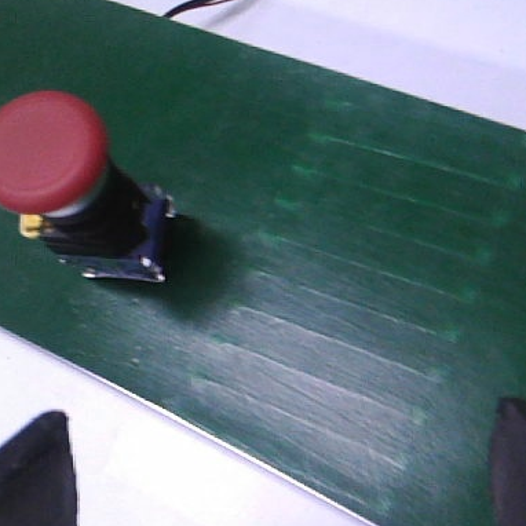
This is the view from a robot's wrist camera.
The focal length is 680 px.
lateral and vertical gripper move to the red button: left 0.068 metres, up 0.038 metres
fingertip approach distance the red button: 0.086 metres
